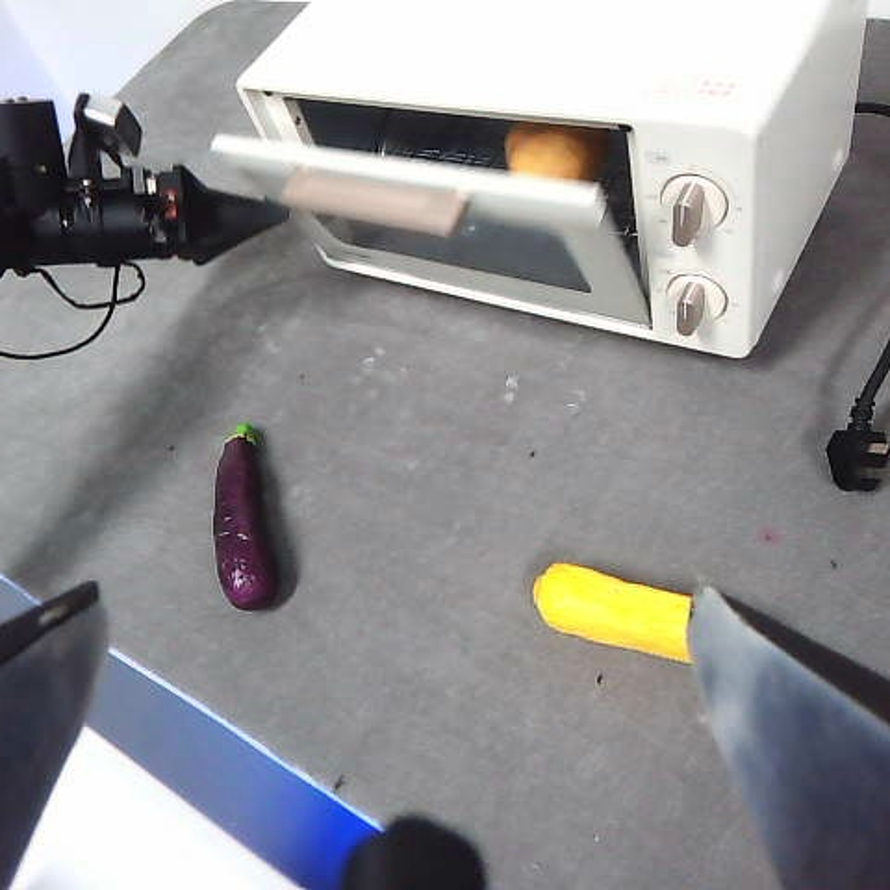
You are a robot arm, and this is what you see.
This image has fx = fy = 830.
forward gripper travel left to the oven at <720, 93>: 34.3 centimeters
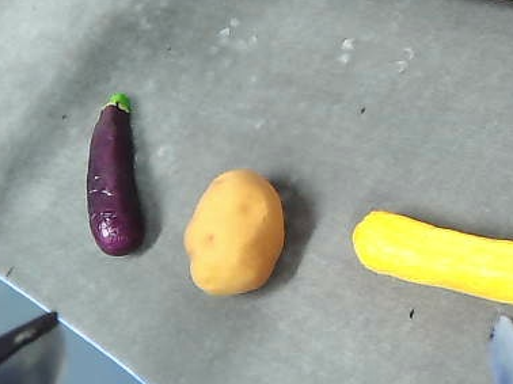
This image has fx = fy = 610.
forward gripper travel left to the corn cob at <467, 259>: 20.1 centimeters
